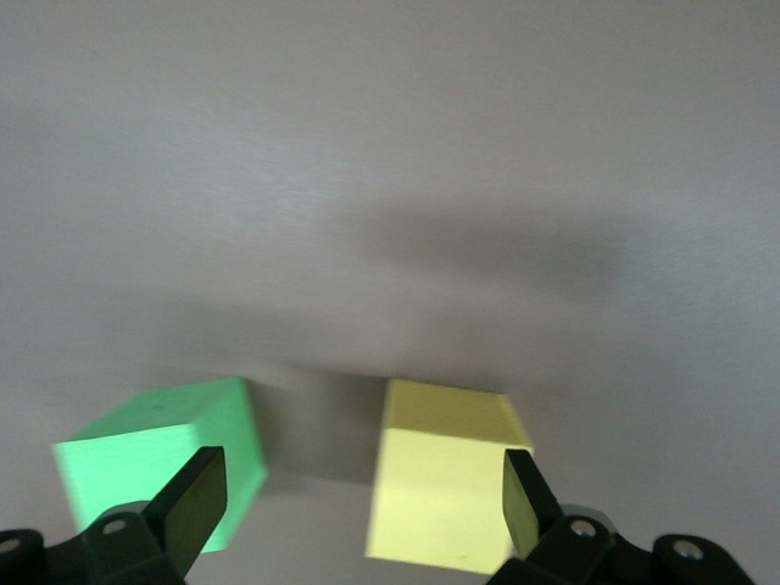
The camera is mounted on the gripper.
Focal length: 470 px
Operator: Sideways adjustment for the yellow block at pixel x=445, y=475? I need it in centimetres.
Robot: 3.2 cm to the right
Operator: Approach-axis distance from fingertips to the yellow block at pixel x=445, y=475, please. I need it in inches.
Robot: 1.3 in
